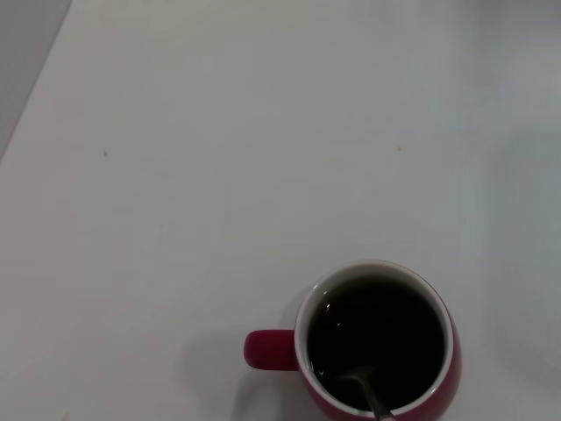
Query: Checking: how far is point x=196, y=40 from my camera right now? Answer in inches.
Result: 20.2 in or so.
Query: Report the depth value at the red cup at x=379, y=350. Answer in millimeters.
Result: 318 mm or so.
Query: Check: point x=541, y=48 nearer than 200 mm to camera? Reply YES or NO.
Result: NO.
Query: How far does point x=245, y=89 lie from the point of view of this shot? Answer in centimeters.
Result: It's about 47.2 cm away.
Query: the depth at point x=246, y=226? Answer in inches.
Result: The depth is 16.3 in.
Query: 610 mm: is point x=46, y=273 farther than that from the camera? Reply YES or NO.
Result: NO.
